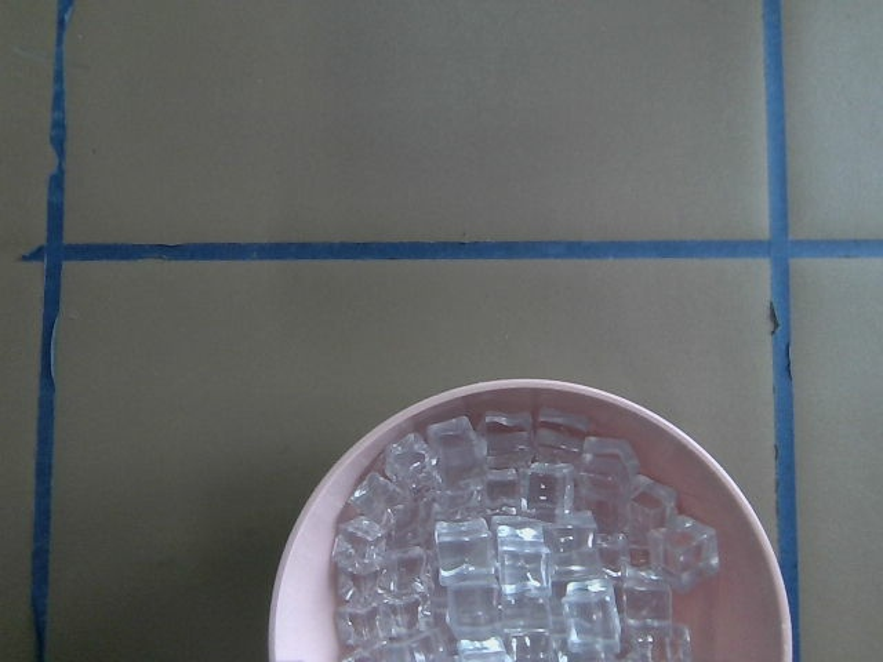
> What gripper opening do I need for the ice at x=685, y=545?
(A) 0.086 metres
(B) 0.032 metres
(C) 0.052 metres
(B) 0.032 metres
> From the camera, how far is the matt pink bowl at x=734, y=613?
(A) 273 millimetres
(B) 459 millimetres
(A) 273 millimetres
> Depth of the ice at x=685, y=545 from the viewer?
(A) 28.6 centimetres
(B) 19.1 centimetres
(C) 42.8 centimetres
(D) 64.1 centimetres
(A) 28.6 centimetres
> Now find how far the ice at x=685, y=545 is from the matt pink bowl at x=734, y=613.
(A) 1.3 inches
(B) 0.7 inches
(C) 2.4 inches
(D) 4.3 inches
(A) 1.3 inches
